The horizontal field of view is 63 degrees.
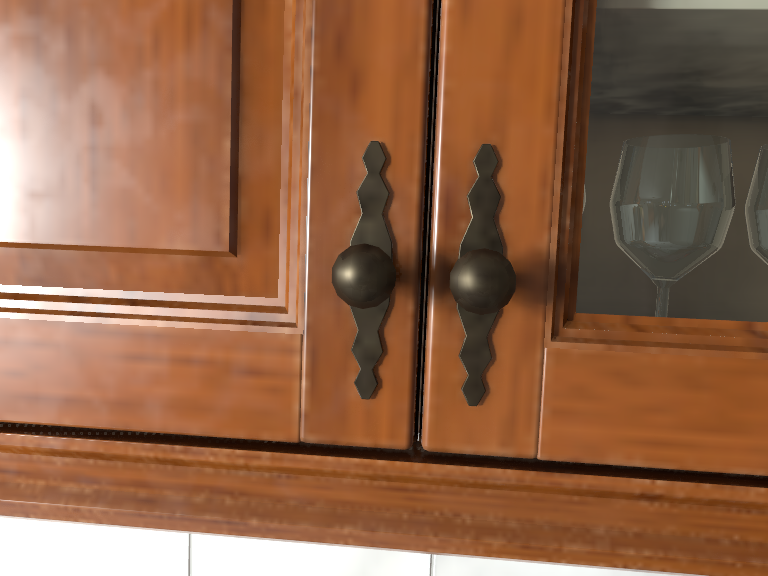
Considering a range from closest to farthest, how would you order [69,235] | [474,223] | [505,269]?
[505,269] → [474,223] → [69,235]

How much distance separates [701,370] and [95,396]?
29.8 centimetres

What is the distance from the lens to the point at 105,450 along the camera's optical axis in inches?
12.53

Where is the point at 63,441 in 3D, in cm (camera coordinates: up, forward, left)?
(-7.8, 32.0, 16.4)

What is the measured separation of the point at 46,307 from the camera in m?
0.324

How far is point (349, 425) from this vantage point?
1.016ft

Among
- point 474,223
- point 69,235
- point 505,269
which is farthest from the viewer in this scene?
point 69,235

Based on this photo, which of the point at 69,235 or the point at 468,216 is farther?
the point at 69,235

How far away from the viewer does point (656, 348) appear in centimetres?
29.3

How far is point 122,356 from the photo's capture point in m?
0.318

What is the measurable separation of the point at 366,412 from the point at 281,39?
0.615ft

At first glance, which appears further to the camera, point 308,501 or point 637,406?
point 308,501

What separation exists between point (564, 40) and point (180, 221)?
201 mm

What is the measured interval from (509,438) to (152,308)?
19.0cm

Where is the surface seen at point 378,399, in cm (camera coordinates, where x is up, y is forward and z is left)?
(-5.5, 30.7, 0.3)

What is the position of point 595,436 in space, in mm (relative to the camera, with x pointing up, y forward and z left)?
(-71, 299, -101)

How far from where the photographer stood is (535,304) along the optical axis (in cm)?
29.6

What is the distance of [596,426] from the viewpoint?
11.75 inches

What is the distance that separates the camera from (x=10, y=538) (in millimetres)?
716

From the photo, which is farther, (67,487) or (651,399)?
(67,487)

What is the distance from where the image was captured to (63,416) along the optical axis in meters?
0.324

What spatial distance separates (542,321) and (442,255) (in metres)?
0.057

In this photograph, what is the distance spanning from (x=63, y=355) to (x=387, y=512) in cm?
18.3
